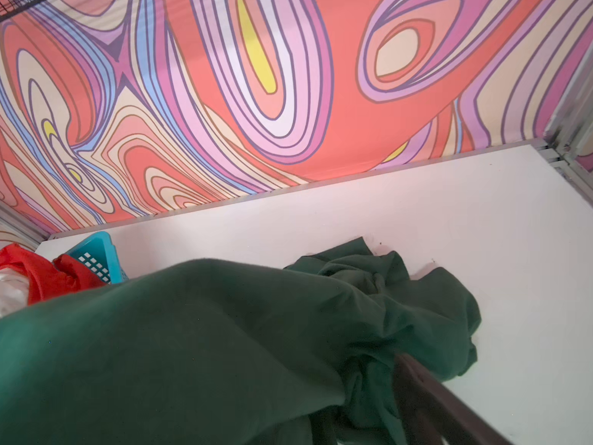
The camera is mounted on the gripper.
How far do you reckon the surface at [267, 142] is from the surface at [311, 43] (centimeters)?
Answer:
16.9
how far apart the surface at [123, 413] and the surface at [533, 258]
Answer in centimeters.
Answer:
44.6
How far off is the surface at [533, 258] from whoever took this picture (centimeters)?
Answer:
35.5
Report the point-to-point distance between the surface at [507, 36] and the surface at [128, 117]. Answer in centimeters.
Answer:
60.5
